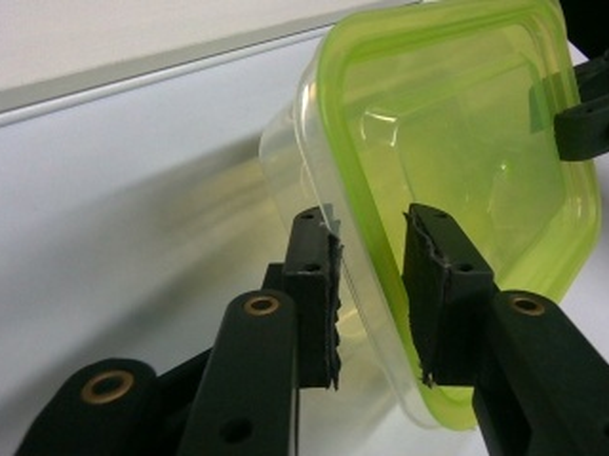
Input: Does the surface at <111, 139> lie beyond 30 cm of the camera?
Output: no
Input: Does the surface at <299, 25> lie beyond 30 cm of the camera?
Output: no
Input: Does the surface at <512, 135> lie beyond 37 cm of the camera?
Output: no
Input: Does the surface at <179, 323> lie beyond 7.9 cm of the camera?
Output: yes
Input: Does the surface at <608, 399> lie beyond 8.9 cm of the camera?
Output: no
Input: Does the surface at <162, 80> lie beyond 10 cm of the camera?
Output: yes
